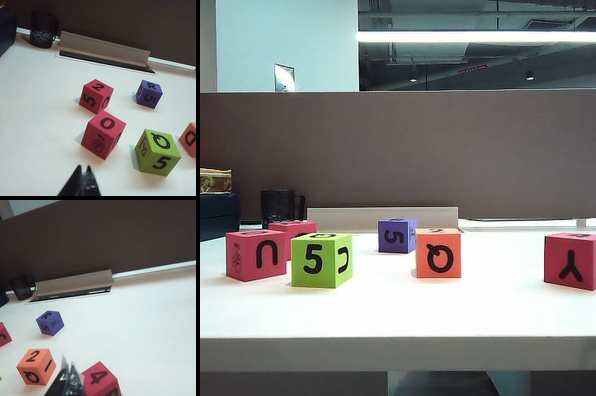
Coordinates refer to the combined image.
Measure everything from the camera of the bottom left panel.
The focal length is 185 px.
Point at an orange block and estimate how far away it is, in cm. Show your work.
Position in the image: (36, 365)
Opposite edges: (16, 367), (55, 367)
Size in pixels = 55 − 16 = 39 px
True size ≈ 8.2 cm
Distance = focal length × true size / size in pixels = 185 × 8.2 / 39 = 38.9 cm
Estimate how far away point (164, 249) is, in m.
0.692
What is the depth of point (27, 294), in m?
0.877
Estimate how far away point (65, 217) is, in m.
0.722
